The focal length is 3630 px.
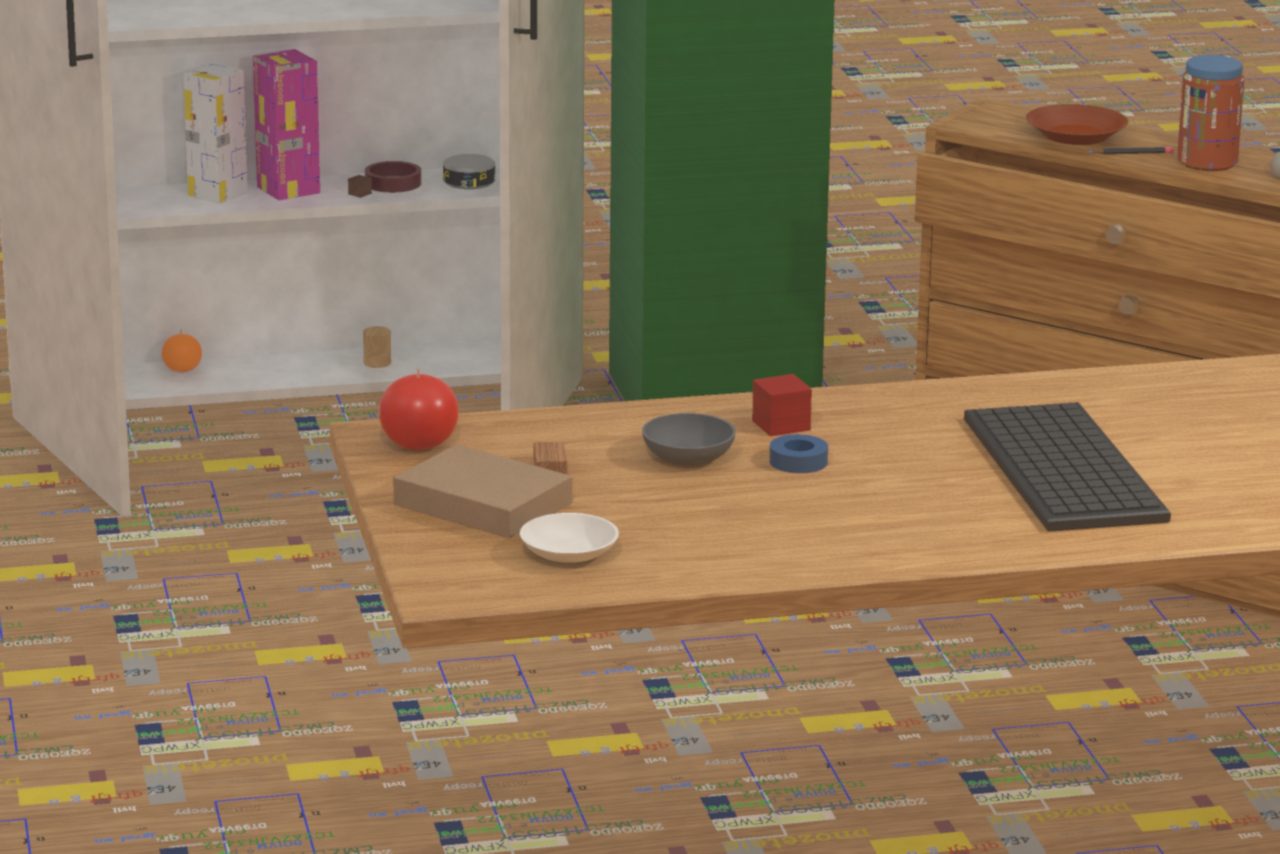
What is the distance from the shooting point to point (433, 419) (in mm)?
3782

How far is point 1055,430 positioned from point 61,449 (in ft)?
7.156

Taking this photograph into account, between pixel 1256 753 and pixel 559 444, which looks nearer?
pixel 559 444

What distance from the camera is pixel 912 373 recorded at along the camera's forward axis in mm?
5974

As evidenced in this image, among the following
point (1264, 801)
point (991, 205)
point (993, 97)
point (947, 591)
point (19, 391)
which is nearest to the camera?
point (947, 591)

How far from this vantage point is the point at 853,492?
373.1cm

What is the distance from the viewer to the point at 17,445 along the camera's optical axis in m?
5.650

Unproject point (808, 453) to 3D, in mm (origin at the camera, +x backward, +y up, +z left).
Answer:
(-3776, -28, -176)

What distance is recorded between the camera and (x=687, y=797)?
4.603 metres

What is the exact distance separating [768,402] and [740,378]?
1871 mm

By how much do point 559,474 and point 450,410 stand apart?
0.172 metres

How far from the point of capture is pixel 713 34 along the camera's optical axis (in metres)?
5.504

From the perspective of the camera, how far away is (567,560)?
3541 millimetres

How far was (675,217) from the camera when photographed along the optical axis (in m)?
5.603

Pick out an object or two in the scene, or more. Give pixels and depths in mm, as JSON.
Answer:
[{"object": "block", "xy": [782, 405], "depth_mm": 3859}]

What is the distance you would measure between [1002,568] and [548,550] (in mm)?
446

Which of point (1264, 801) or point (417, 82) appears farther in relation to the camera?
point (417, 82)

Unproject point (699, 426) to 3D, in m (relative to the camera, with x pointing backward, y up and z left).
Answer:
(-3.843, 0.001, -0.063)
